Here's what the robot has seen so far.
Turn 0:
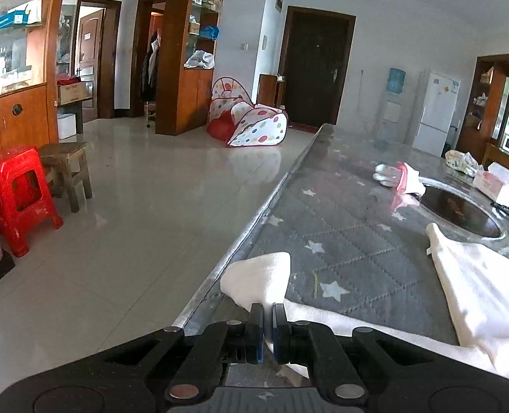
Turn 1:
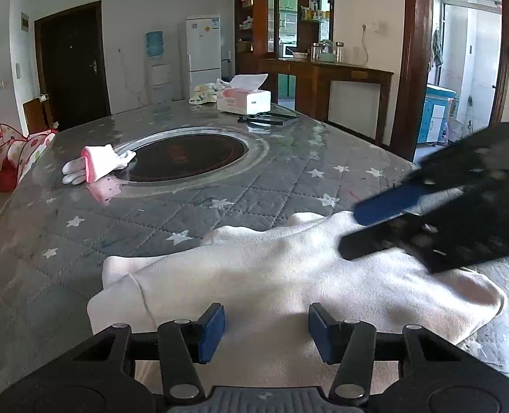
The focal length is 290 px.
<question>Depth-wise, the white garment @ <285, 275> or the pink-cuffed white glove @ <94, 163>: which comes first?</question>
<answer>white garment</answer>
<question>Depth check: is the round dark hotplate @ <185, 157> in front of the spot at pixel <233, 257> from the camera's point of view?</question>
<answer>no</answer>
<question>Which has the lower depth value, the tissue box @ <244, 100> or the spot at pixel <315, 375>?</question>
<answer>spot at pixel <315, 375></answer>
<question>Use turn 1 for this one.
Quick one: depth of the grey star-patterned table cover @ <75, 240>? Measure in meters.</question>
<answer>0.263</answer>
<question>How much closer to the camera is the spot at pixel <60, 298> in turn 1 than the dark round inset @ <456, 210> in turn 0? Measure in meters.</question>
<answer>0.282</answer>
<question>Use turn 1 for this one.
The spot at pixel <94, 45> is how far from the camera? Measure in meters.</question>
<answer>3.210</answer>
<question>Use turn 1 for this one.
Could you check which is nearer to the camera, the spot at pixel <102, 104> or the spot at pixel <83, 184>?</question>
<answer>spot at pixel <83, 184></answer>
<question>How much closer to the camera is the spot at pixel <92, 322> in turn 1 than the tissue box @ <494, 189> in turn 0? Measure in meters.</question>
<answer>0.441</answer>
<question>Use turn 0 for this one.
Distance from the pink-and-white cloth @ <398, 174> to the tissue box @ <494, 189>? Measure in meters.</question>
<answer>0.408</answer>
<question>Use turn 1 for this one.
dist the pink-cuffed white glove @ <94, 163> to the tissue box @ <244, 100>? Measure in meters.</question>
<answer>0.399</answer>
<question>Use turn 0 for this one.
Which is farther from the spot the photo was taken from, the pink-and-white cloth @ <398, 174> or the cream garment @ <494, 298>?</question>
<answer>pink-and-white cloth</answer>
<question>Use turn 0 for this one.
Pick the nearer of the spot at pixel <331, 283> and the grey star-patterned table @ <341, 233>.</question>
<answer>spot at pixel <331, 283></answer>
